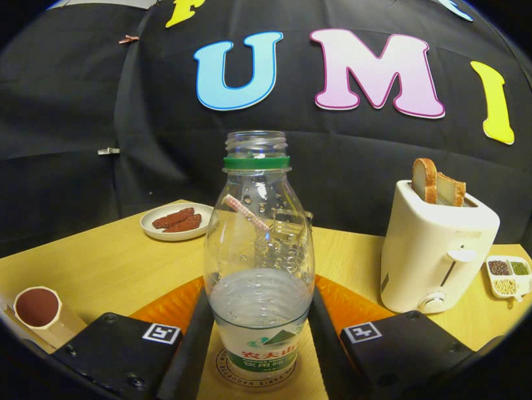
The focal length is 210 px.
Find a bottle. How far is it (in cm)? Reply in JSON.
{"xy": [257, 245], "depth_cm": 9.2}
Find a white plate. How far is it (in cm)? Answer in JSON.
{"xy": [202, 209], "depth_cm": 58.9}
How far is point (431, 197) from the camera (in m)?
0.196
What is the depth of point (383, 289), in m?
0.219
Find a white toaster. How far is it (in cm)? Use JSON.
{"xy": [440, 235], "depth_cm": 14.8}
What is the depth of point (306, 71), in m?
0.474
